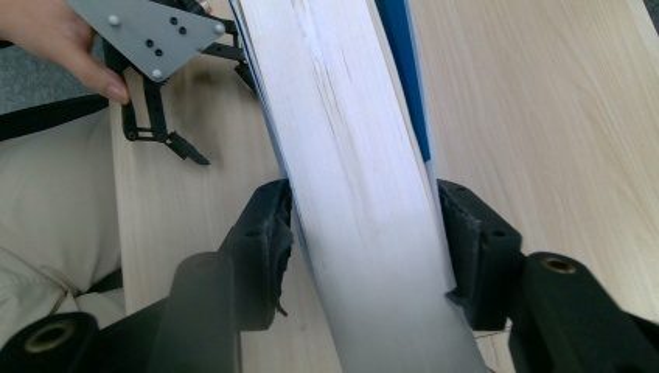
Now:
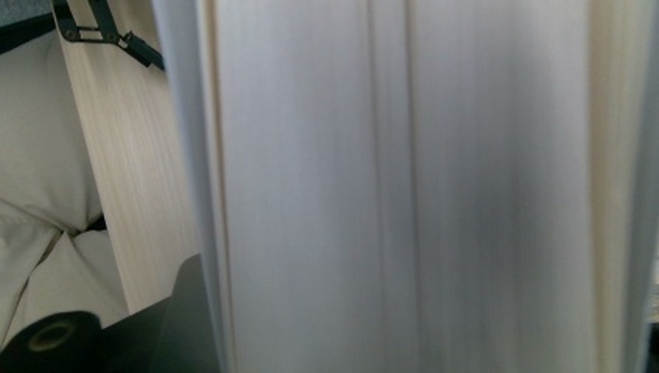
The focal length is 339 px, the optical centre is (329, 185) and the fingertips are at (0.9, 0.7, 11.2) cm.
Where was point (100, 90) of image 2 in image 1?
[137, 174]
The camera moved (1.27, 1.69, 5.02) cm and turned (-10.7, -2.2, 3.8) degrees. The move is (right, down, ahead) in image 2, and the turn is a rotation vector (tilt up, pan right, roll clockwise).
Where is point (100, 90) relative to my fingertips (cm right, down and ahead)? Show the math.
In image 1: (137, 174)
Lens distortion: small
Corrected for the turn = (137, 174) rotated by (10.7, 2.2, -3.8) degrees = (148, 123)
Disparity in x = 148 - 100 = 48 px
Pixels from centre = 148 - 329 = -181 px
Depth = (focal length * move right - pixels from centre * move ahead) / disparity = (339 * 1.27 - (-181) * 5.02) / 48 = (430.53 - (-908.62)) / 48 = 1339.15 / 48 = 27.9 cm
Right of the camera ≈ -19.0 cm
Down from the camera ≈ -7.9 cm
From the fingertips = (right, down, depth) - fingertips = (-19.0, -7.9, 27.9) - (0.9, 0.7, 11.2) = (-19.9, -8.6, 16.7) cm
Between the fingers? no
